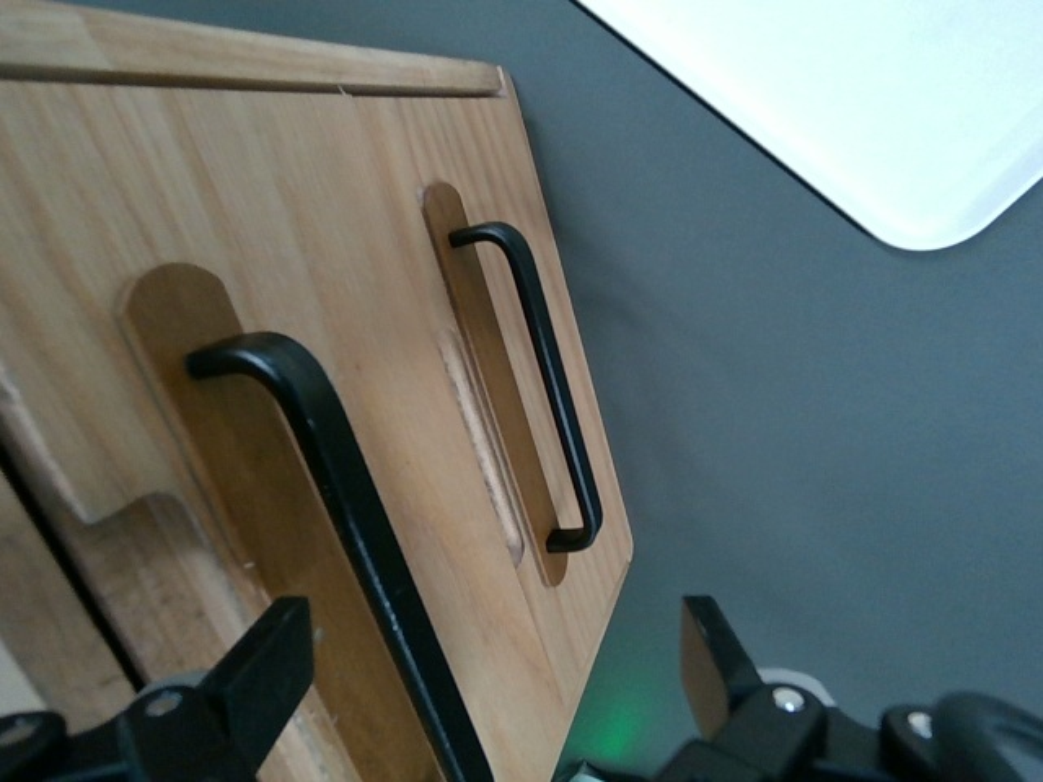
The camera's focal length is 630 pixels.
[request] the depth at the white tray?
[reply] Approximately 11.8 inches.
